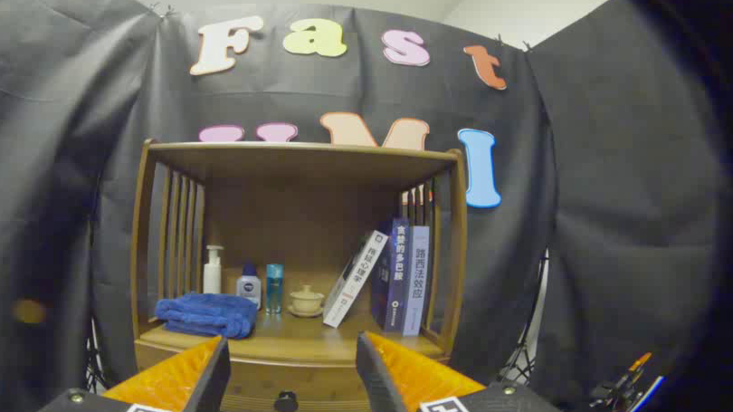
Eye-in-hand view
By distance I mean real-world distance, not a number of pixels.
The vector from point x=261, y=323 to point x=280, y=202 has a length of 36.6 centimeters.
The vector from point x=521, y=355 to point x=187, y=63 has a length of 197.0 centimeters.
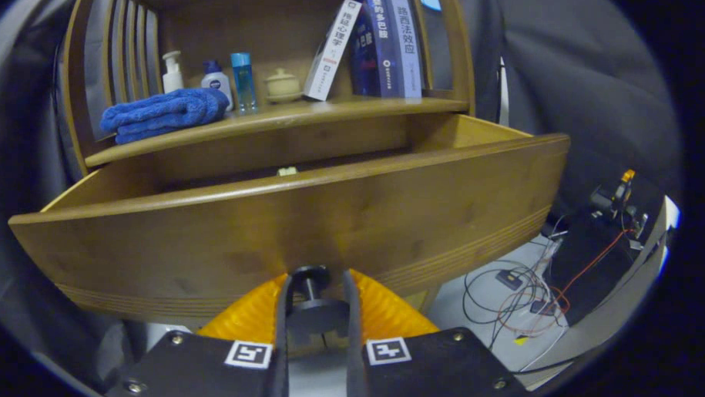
The vector from point x=459, y=18 to point x=315, y=324 has a length of 42.5 centimeters.
The vector from point x=321, y=234 to point x=475, y=213 has a length of 11.6 centimeters.
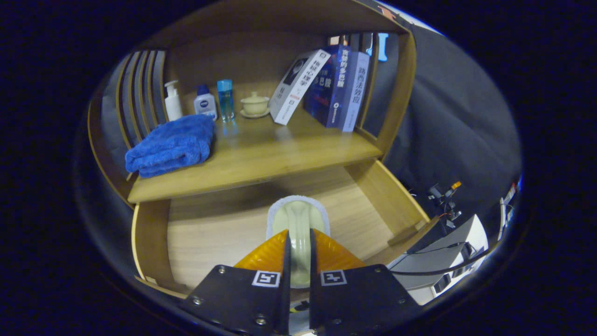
The vector from point x=285, y=115 to point x=397, y=137 has a length of 105.4 centimeters.
The vector from point x=242, y=212 to point x=356, y=187 has a length of 28.2 centimeters.
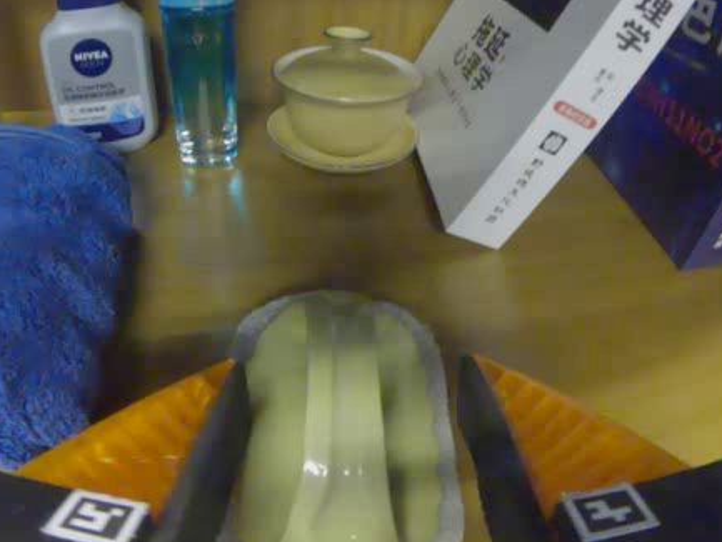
The vector from point x=689, y=437 to point x=30, y=255 has a length of 25.1 centimeters.
The vector from point x=57, y=169 to point x=77, y=414 has a length of 11.2 centimeters.
